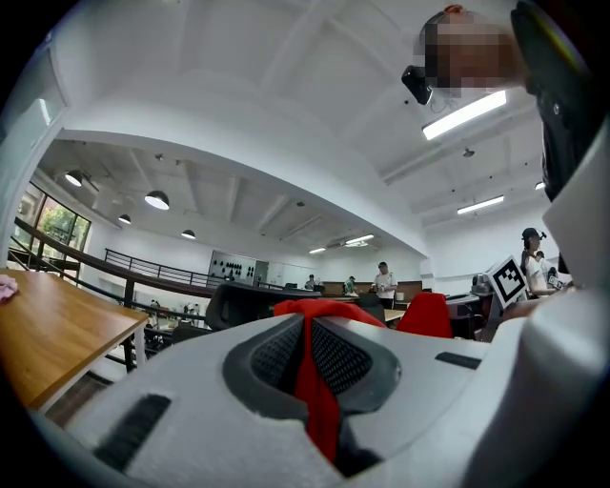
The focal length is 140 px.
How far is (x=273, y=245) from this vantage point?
775.1cm

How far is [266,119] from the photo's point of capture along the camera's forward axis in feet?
5.21

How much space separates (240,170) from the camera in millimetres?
1358

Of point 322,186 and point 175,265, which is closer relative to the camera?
point 322,186

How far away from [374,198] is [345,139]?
1.30m

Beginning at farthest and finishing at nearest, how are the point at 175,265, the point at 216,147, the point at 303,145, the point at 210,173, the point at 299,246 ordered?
1. the point at 299,246
2. the point at 175,265
3. the point at 210,173
4. the point at 303,145
5. the point at 216,147

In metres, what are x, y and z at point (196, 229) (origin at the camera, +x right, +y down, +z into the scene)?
(-4.947, -0.616, 5.641)

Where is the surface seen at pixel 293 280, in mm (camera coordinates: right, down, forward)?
(-668, 2129, 7832)

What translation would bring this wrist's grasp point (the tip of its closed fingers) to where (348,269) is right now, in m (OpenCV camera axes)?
(2.239, 1.331, 7.089)

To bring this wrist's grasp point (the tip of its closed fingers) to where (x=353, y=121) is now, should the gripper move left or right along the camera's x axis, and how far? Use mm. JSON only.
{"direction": "right", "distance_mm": 844}

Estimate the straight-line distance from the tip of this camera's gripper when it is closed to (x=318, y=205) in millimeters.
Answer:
1922

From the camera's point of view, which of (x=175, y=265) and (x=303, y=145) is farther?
(x=175, y=265)

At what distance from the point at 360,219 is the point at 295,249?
6.18 meters

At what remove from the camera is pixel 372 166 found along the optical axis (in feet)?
9.37

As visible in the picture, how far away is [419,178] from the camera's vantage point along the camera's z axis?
2.83 m

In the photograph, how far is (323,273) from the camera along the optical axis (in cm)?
831.7

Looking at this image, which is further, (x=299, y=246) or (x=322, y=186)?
(x=299, y=246)

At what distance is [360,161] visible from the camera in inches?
102.39

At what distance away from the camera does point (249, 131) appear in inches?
55.79

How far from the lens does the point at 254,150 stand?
140.6 cm

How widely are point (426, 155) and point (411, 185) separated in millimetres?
1004

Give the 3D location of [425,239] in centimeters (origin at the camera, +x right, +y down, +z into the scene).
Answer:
(432.4, -10.6, 426.3)

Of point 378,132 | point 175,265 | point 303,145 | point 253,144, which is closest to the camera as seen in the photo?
point 253,144

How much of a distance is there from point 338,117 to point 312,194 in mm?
1688

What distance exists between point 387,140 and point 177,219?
796.1 cm

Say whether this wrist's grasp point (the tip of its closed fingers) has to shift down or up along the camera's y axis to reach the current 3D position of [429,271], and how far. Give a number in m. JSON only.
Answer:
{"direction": "down", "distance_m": 0.963}

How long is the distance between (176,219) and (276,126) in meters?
6.43
